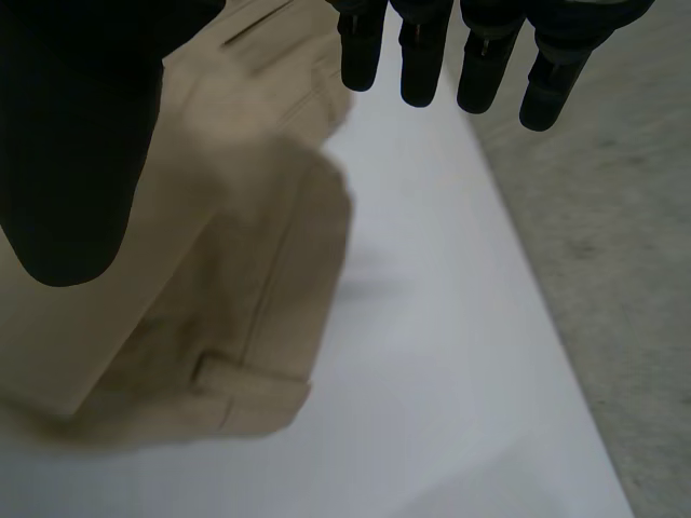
**Question:** Please identify which of pixel [571, 468] and pixel [464, 171] is nearest the camera.
**Answer:** Pixel [571, 468].

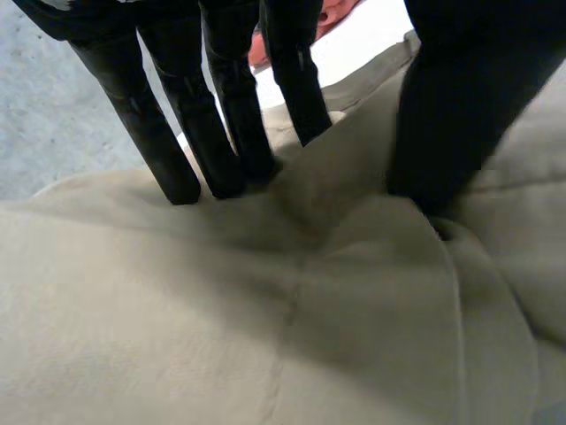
**Question:** Please identify which of pixel [352, 50] and pixel [3, 181] is nearest the camera.
**Answer:** Pixel [352, 50].

